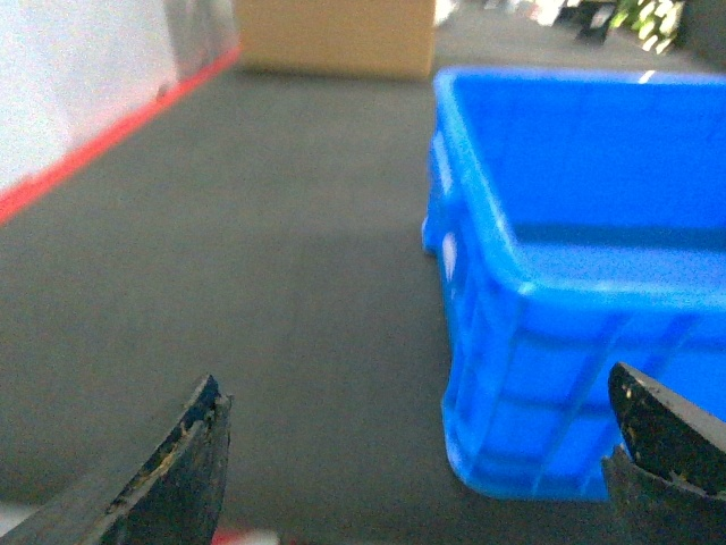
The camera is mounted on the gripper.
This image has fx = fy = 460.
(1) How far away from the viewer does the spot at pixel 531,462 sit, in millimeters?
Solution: 265 millimeters, roughly.
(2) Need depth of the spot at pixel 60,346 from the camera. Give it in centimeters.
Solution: That's 37.0 centimeters.
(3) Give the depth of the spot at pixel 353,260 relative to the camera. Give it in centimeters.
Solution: Roughly 46.9 centimeters from the viewpoint.
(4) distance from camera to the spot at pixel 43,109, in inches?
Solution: I'd estimate 24.8 inches.
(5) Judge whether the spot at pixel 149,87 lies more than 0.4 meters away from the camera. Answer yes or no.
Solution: Yes
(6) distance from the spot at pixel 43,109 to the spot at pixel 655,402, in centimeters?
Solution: About 78.8 centimeters apart.
